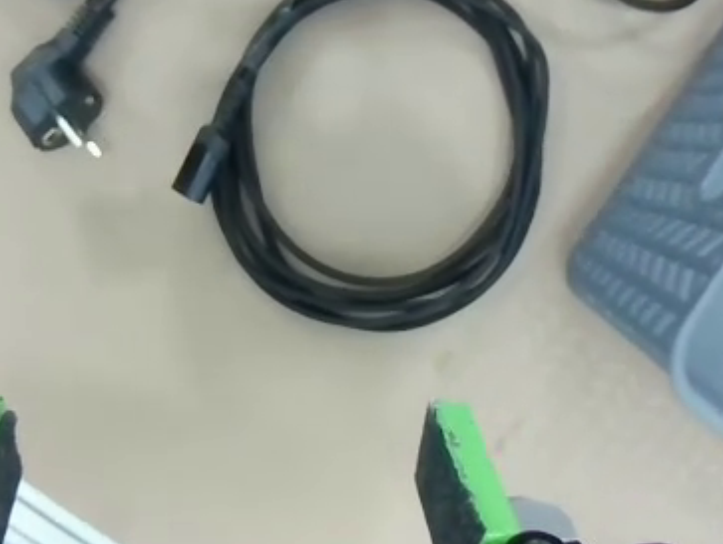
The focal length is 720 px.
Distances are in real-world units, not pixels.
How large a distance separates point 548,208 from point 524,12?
0.095 metres

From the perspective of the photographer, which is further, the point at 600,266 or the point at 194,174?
the point at 600,266

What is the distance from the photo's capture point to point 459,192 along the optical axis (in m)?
0.339

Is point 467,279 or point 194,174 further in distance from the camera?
point 467,279

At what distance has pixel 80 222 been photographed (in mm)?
322

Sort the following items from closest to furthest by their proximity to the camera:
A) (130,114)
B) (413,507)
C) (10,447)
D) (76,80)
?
(10,447) → (76,80) → (130,114) → (413,507)

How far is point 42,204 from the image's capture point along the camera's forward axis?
1.044 feet

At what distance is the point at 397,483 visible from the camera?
37.1cm

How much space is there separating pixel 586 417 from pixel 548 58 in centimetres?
18.8

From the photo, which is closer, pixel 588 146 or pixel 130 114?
pixel 130 114

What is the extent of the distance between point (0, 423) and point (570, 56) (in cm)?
30.0

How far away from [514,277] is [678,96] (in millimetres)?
126

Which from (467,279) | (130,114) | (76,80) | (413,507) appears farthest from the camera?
(413,507)

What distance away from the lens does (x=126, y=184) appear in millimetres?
321

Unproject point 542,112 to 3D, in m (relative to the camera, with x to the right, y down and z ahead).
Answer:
(0.083, -0.072, 0.319)

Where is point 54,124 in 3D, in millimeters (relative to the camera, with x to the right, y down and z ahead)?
(-129, -61, 283)

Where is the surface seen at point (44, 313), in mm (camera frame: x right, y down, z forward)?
(-154, 22, 331)

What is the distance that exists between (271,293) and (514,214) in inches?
4.61

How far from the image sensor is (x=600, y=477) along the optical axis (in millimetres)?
385

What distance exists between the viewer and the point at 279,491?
36.5 centimetres

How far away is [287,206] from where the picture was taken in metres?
0.331

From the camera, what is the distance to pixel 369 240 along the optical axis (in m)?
0.339

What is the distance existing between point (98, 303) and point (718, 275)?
26.8 centimetres
